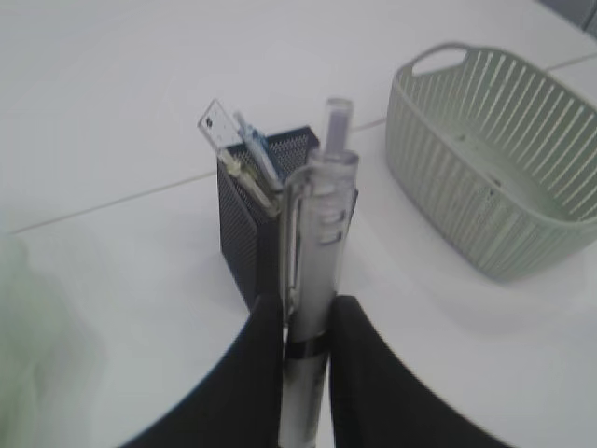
<question>How far is point (122, 78) from point (492, 287)? Measure in centimeters. Roughly is fine. Number only.</question>
<answer>44</answer>
<question>Which of these is closer to the viewer: point (86, 230) or point (334, 59)?</question>
<answer>point (86, 230)</answer>
<question>Find the depth of point (208, 189). Measure in centimeters. Roughly is fine. Number only.</question>
<answer>43</answer>
<question>Need the farther of point (492, 287) and point (479, 41) from the camera.</question>
<answer>point (479, 41)</answer>
<question>How much more distant from the viewpoint is point (122, 78) than point (399, 388)? Measure in centimeters. Roughly is fine. Number only.</question>
<answer>45</answer>
<question>dist point (399, 388) to point (86, 230)? Measure in centimeters. Roughly is fine. Number only.</question>
<answer>37</answer>
